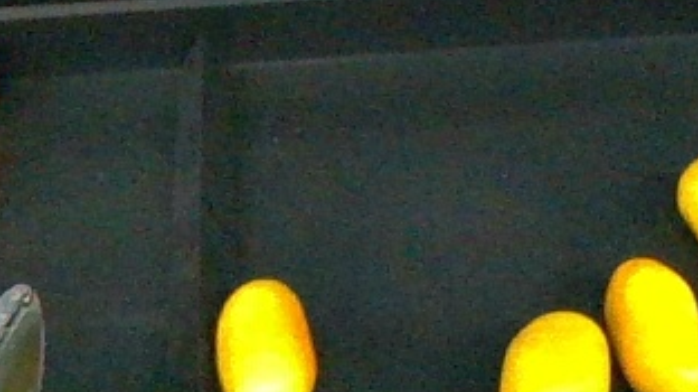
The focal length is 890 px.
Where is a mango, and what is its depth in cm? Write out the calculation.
Location: (267, 350)
Endpoints: (215, 356), (316, 356)
Size in pixels = 316 - 215 = 101 px
Physical size ≈ 6.4 cm
Distance = focal length × physical size / size in pixels = 890 × 6.4 / 101 = 56.4 cm
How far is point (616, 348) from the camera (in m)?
0.59
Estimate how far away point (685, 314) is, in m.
0.57
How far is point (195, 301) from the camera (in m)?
0.62
